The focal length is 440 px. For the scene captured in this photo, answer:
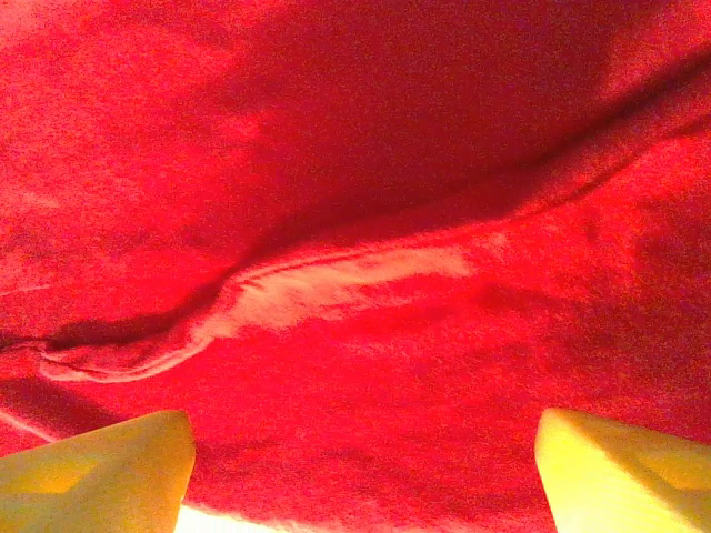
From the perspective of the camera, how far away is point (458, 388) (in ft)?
0.405

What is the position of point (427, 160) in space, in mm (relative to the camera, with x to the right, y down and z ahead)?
(17, -27, 107)

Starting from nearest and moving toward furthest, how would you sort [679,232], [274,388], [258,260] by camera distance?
[679,232] → [258,260] → [274,388]

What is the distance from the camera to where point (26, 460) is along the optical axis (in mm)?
70

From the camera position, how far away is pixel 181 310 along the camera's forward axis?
0.533ft

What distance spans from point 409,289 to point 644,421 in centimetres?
6.6

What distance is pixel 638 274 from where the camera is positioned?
95mm

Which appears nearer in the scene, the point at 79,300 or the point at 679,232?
the point at 679,232

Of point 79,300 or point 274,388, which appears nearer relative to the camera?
point 274,388

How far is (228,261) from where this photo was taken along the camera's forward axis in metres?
0.139

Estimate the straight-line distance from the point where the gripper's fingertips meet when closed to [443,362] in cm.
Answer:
3.9

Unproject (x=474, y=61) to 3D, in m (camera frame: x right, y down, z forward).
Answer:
(0.026, -0.046, 0.096)

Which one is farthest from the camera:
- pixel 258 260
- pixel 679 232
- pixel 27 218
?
pixel 27 218

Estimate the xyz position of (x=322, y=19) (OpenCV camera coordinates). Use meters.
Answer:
(-0.008, -0.061, 0.105)

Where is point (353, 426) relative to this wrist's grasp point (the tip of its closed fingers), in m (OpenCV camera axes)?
(-0.003, 0.017, 0.052)

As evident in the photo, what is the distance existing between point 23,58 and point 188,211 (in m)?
0.081

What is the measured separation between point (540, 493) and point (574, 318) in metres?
0.056

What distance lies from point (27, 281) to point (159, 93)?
13.2cm

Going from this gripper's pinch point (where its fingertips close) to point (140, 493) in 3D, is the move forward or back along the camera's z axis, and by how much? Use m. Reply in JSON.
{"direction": "back", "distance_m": 0.019}

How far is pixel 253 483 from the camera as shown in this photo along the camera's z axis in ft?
0.569

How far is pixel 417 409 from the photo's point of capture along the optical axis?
0.132 meters

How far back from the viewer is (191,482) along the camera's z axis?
0.607 feet

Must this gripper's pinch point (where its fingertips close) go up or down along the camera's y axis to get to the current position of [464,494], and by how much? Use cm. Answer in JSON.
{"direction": "down", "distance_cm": 3.5}

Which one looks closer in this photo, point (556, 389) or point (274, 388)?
point (556, 389)

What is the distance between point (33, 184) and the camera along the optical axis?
0.575 ft

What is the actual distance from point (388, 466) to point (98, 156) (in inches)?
5.78
